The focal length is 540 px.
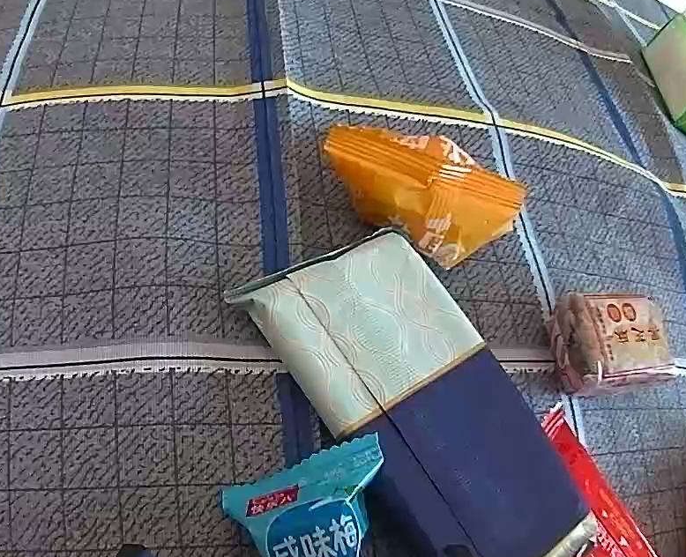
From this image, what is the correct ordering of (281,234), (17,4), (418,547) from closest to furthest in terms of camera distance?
1. (418,547)
2. (281,234)
3. (17,4)

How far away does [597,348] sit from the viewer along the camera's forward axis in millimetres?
165

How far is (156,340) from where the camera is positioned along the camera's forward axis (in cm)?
14.4

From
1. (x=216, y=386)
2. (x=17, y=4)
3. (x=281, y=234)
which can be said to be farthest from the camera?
(x=17, y=4)

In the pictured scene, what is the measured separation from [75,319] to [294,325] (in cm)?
6.3

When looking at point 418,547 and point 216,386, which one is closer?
point 418,547

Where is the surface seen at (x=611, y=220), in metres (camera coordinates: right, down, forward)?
(0.124, -0.033, 0.232)

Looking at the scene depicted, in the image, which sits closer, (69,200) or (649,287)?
(69,200)

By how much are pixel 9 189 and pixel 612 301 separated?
0.21 meters

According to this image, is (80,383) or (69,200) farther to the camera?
(69,200)

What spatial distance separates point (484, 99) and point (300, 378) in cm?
16.7

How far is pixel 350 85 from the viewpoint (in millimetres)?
217

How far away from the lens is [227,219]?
0.17 m

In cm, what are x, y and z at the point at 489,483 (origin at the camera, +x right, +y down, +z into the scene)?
(3.9, 5.2, 13.1)

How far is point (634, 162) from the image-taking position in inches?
10.32

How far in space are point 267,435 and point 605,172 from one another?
0.21 metres

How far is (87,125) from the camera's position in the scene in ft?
0.57

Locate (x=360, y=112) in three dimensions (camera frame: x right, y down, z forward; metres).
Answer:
(0.008, -0.067, 0.210)

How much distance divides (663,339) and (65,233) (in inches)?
8.20

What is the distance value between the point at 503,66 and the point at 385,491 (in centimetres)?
22.6

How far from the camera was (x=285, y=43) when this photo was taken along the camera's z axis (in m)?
0.21

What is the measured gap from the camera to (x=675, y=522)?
0.563 feet

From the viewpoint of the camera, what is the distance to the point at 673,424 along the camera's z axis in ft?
0.63
